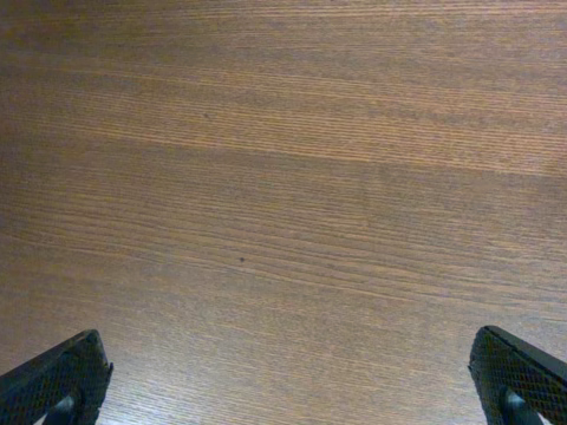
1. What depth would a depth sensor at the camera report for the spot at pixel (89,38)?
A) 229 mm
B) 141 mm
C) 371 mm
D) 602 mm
C
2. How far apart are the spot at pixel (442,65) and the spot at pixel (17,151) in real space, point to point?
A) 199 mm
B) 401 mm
B
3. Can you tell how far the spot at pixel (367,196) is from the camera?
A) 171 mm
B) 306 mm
B
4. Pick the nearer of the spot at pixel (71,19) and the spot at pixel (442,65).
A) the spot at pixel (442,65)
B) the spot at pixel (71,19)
A
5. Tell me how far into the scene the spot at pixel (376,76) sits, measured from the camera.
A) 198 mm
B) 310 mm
B
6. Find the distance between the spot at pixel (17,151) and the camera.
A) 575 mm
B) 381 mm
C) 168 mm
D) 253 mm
B
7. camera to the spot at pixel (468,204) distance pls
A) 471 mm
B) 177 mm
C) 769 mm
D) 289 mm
D
